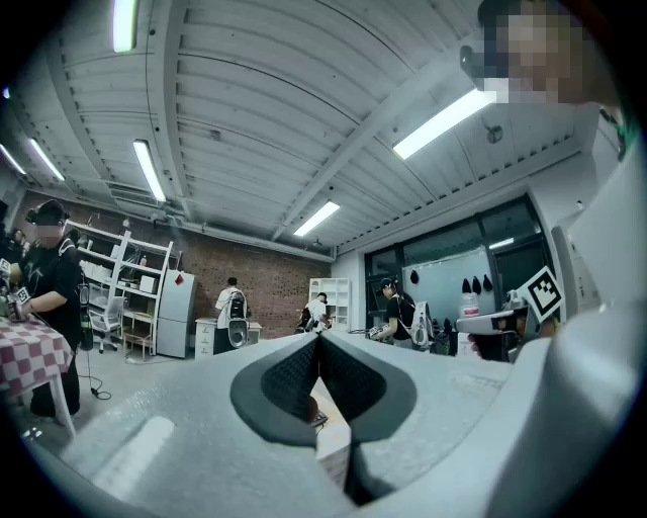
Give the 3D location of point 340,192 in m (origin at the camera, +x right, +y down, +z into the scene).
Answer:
(0.328, -0.996, 2.303)

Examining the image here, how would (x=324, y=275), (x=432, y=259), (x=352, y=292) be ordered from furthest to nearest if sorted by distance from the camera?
(x=324, y=275) > (x=352, y=292) > (x=432, y=259)

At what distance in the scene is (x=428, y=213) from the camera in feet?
7.696

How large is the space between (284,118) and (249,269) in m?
3.079

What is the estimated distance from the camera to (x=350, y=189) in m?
2.222

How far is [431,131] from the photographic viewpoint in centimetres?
90.3

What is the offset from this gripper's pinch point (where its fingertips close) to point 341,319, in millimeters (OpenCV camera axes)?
(511, 1475, 3355)

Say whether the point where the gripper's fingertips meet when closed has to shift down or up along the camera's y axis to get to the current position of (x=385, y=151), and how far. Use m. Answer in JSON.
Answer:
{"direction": "up", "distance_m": 1.298}

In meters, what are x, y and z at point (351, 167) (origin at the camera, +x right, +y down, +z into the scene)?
(0.419, -1.159, 1.822)

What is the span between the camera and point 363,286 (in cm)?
363.2

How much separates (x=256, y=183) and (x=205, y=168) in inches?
31.84

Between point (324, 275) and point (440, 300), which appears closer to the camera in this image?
point (440, 300)

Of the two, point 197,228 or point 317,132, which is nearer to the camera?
point 317,132

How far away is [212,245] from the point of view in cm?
307.4

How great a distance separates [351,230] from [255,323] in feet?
9.868

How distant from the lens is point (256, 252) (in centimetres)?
360.6

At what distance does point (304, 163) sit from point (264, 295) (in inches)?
115.96

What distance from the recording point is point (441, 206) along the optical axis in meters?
2.145

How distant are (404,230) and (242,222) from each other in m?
3.506

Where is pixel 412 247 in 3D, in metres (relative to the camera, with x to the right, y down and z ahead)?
(2.036, -0.176, 3.015)

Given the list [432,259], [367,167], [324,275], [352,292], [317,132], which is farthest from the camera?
[324,275]

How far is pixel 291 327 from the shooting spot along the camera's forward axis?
3600 mm

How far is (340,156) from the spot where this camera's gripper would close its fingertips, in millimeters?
1776

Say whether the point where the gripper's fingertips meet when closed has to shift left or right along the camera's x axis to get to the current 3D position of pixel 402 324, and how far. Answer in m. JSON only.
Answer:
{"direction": "right", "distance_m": 0.814}

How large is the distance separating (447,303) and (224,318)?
153.72 inches

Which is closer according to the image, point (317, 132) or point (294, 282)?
point (317, 132)

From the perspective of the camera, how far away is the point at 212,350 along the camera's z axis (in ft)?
7.036
